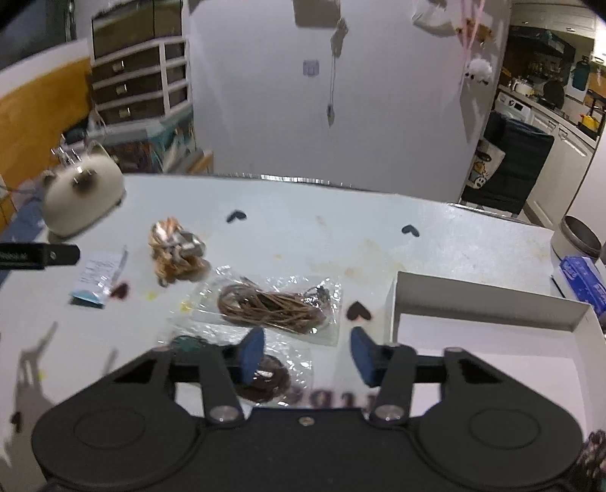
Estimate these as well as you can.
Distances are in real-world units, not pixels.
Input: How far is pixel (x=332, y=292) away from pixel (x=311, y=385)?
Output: 113 mm
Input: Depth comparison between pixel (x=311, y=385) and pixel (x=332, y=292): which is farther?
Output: Pixel (x=332, y=292)
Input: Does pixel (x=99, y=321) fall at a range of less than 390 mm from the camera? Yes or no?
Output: Yes
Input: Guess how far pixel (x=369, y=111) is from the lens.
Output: 906 mm
